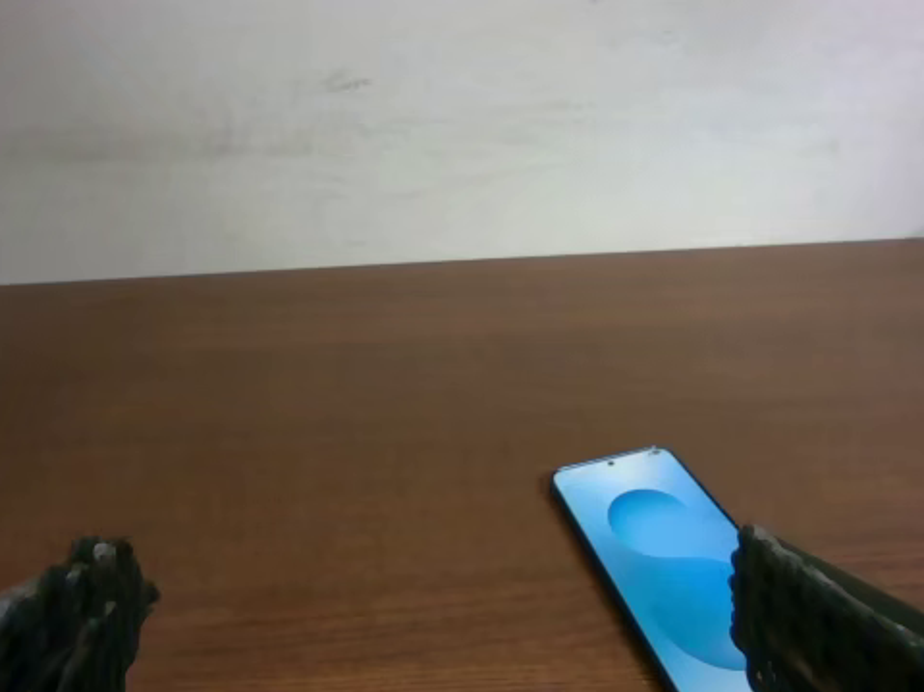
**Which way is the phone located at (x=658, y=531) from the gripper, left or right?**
Right

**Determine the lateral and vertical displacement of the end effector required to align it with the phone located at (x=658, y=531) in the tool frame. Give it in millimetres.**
Right: 108 mm / down: 149 mm

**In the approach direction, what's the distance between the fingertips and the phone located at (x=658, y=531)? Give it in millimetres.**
172 mm

